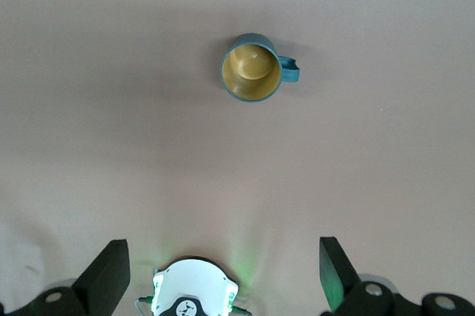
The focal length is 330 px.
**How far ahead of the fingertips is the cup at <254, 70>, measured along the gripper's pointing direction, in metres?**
0.361 metres.

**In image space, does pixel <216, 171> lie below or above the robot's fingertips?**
In the camera image, pixel <216, 171> is above the robot's fingertips.

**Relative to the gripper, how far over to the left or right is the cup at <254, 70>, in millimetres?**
Best guess: 27 millimetres right.

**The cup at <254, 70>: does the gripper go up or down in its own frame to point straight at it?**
Shift up.

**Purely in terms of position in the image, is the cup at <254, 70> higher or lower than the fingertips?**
In the image, the cup at <254, 70> appears higher than the fingertips.

